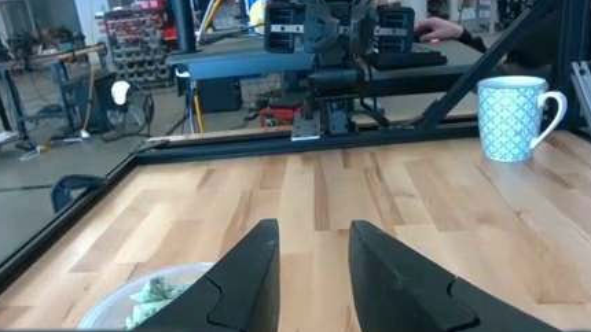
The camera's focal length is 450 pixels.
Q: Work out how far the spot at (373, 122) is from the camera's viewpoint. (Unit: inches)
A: Estimated at 24.4 inches.
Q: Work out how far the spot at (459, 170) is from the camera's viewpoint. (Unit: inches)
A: Estimated at 18.8 inches.
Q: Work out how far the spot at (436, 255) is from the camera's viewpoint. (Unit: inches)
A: Estimated at 13.8 inches.
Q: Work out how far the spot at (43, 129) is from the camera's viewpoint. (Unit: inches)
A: Estimated at 131.8 inches.
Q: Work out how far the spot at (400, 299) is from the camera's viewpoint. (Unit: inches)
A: Estimated at 2.9 inches.
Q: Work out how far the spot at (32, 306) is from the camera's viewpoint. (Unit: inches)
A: Estimated at 13.1 inches.
